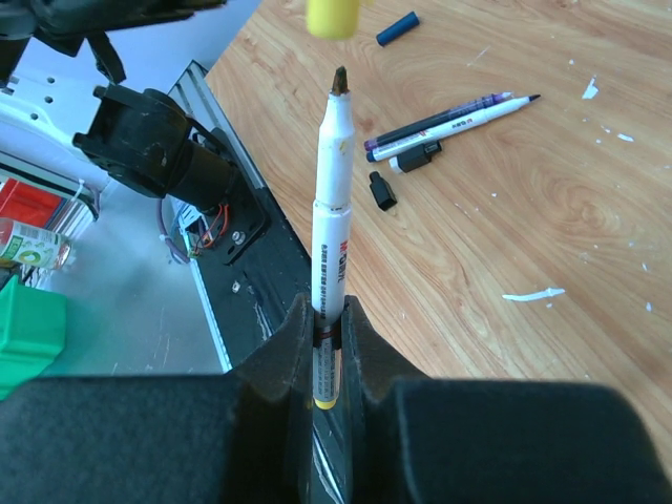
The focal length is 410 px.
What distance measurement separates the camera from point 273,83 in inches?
19.24

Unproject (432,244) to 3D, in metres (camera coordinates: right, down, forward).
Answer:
(0.071, -0.004, 0.292)

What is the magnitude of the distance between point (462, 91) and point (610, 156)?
0.400 ft

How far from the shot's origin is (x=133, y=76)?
62.9 cm

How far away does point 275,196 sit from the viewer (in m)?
0.42

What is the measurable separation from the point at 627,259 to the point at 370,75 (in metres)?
0.27

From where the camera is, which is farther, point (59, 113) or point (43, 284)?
point (43, 284)

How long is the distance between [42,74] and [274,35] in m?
0.28

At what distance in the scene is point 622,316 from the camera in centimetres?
21.1

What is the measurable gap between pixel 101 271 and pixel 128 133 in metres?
0.34

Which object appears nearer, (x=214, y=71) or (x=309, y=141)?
(x=309, y=141)

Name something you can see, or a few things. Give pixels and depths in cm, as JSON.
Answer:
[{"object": "blue cap", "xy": [396, 29], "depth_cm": 37.3}, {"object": "white pen", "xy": [330, 200], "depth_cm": 9.9}]

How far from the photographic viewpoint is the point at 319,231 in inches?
4.16

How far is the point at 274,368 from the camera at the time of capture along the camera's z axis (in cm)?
8.2

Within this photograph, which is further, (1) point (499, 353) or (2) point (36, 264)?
(2) point (36, 264)

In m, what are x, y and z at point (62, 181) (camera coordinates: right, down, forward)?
(-0.457, -0.115, 0.683)

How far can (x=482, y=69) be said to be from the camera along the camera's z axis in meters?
0.31

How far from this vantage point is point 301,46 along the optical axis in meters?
0.48
